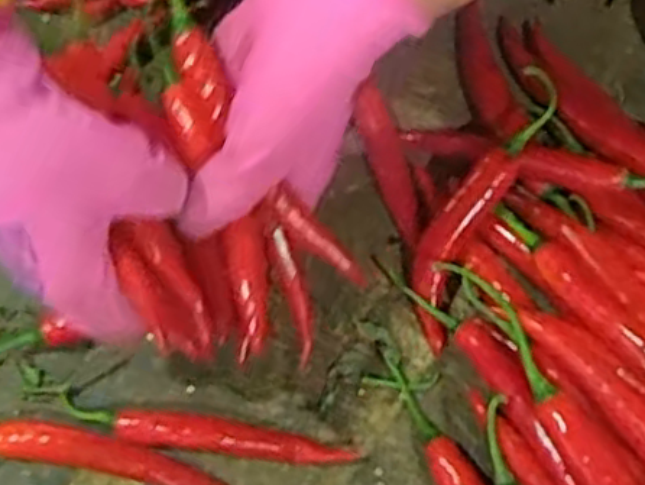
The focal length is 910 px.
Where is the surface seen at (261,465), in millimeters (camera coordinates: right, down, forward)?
(-32, 116, 477)

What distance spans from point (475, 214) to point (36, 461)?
0.871 feet

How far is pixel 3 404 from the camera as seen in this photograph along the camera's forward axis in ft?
1.572

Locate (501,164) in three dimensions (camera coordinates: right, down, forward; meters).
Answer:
(0.095, -0.042, 0.498)

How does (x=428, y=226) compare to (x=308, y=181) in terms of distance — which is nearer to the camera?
(x=308, y=181)

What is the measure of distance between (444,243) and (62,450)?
230mm

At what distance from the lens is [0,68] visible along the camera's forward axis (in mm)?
319

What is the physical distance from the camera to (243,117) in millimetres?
379

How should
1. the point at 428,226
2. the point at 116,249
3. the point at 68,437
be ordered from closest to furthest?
the point at 116,249, the point at 68,437, the point at 428,226

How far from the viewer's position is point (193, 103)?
16.10 inches

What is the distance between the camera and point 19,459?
460 millimetres

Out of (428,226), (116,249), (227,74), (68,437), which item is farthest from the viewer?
(428,226)

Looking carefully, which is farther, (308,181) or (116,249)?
(308,181)

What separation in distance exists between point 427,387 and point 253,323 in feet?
0.433

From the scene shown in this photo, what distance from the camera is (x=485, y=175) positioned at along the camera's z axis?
1.641 ft

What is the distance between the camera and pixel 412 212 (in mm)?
525

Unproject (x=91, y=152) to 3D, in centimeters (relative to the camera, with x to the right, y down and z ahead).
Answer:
(-8.8, -3.4, 34.1)

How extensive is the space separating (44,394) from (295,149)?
207 mm

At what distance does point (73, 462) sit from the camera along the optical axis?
461 millimetres

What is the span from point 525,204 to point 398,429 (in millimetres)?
147

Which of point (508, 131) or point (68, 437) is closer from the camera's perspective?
point (68, 437)

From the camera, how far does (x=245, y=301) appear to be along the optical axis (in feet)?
1.347

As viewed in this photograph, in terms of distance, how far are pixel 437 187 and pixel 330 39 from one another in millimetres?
186
